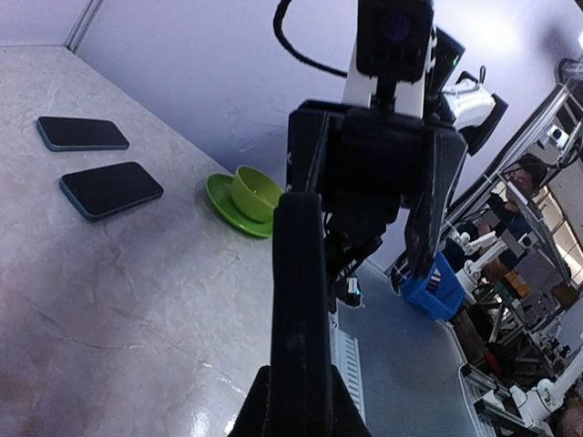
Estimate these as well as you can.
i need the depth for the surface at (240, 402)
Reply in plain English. Its depth is about 26.3 cm.
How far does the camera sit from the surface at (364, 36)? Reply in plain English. 13.0 cm from the camera.
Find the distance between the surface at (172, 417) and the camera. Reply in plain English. 20.9 cm from the camera.
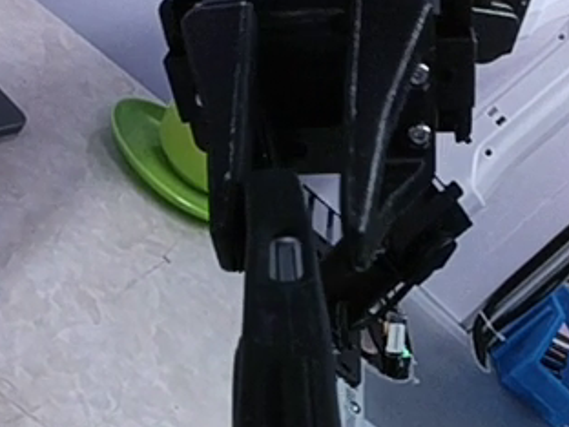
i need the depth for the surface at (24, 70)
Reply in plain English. Its depth is about 49.0 cm.
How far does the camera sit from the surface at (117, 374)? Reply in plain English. 32.2 cm from the camera.
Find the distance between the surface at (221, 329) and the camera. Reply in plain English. 42.4 cm from the camera.
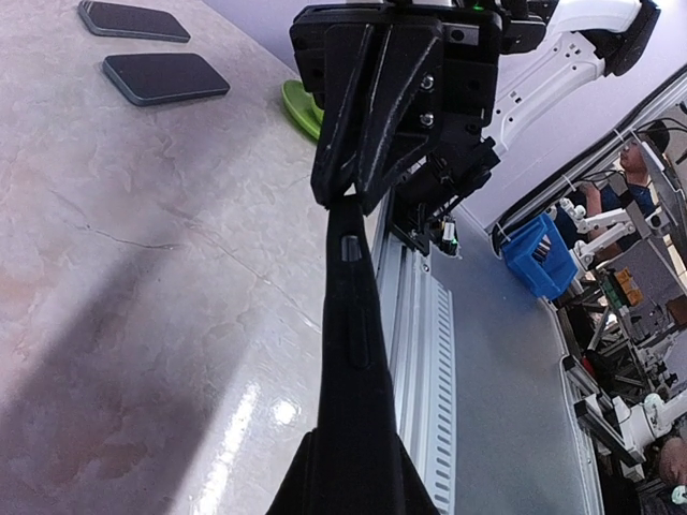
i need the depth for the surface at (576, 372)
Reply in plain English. Its depth is about 64.0 cm.
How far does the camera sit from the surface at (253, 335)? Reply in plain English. 23.5 cm from the camera.
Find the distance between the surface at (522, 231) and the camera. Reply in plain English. 73.4 cm from the camera.
